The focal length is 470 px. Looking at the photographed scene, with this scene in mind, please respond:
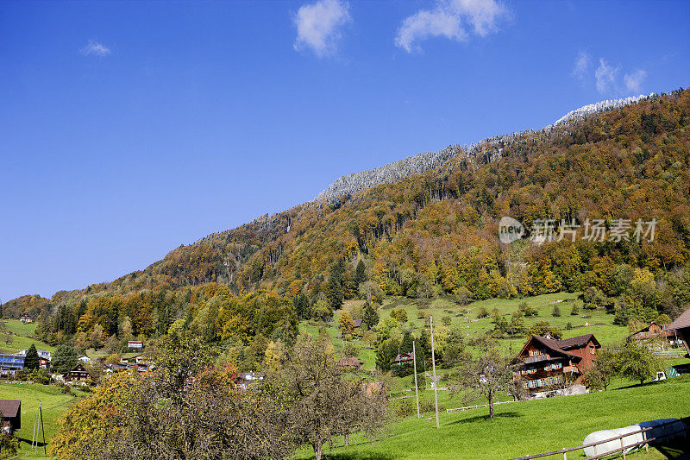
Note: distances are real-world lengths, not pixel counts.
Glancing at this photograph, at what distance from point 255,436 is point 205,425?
7.04 ft

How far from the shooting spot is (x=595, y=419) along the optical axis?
36844 mm

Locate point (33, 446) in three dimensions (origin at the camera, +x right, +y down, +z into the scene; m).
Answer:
(-45.72, 31.75, 68.44)

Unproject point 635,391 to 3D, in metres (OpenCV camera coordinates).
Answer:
(29.58, 16.44, 47.56)

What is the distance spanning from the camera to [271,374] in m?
32.8

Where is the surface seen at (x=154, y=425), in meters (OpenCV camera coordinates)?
(-6.86, 7.06, 16.83)

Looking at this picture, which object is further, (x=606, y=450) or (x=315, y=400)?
(x=315, y=400)

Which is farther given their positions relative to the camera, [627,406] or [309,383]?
[627,406]

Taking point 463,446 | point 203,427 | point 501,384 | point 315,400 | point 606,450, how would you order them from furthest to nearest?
point 501,384 → point 463,446 → point 315,400 → point 606,450 → point 203,427

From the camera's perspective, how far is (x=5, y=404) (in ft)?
249

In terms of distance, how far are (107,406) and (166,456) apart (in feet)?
127

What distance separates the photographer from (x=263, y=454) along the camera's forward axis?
60.4 ft

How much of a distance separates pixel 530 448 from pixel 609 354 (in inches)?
1451

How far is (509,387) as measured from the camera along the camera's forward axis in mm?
50938

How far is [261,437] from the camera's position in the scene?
1867 cm

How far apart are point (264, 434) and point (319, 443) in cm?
1149

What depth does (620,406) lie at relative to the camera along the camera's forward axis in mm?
40438

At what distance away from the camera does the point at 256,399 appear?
2306 cm

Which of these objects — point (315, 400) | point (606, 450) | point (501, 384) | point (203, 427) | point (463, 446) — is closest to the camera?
point (203, 427)

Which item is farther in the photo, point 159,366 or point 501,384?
point 501,384

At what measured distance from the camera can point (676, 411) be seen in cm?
3356

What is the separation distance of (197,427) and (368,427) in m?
20.7

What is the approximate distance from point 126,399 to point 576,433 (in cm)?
3020
